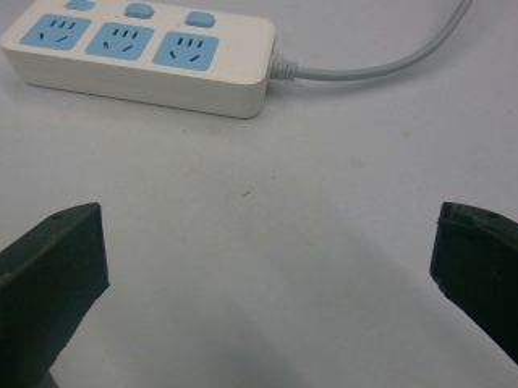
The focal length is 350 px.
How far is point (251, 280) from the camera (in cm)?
16.1
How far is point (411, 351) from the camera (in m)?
0.147
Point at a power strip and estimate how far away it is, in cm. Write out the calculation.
Location: (161, 54)
Edge pixels: (8, 30), (269, 70)
Size in the image = √((269 − 8)² + (70 − 30)²) = 264 px
Actual size ≈ 16.3 cm
Depth = focal length × actual size ÷ size in the image = 350 × 16.3 ÷ 264 = 21.6 cm
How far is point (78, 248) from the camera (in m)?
0.077
